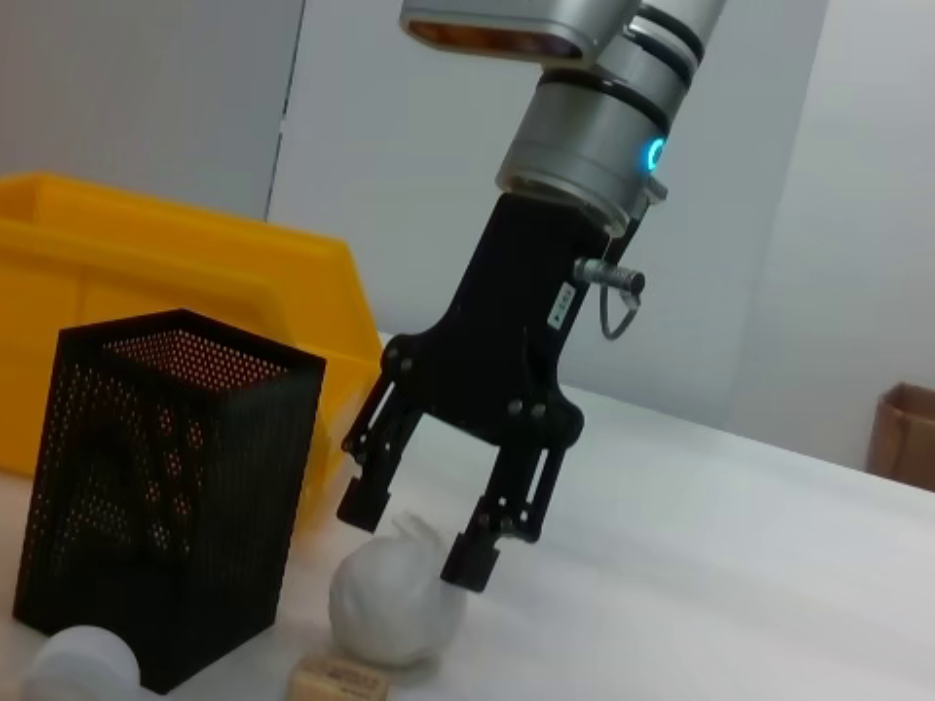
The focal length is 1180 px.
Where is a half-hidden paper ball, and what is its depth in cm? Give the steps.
Location: (384, 602)
Opposite edges: (357, 550), (439, 656)
Size in pixels = sqrt((439 - 357)**2 + (656 - 550)**2) = 134 px
Physical size ~ 5.0 cm
Depth = focal length * physical size / size in pixels = 1180 * 5.0 / 134 = 44.0 cm
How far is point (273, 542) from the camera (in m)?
0.45
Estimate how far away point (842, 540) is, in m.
0.70
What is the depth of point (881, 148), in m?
2.36
